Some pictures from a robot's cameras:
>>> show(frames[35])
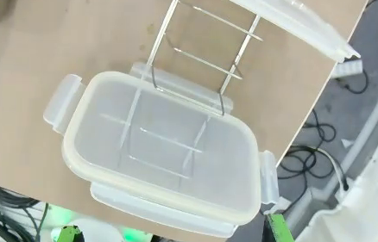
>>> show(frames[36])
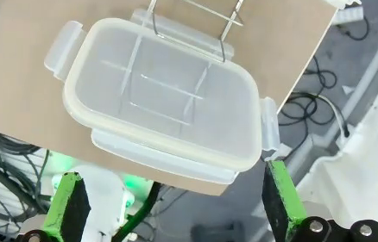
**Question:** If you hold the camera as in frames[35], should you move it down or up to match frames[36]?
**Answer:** Down

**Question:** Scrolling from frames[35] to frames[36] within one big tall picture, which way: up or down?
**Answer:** Down

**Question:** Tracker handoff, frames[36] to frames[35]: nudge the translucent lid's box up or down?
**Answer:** Down

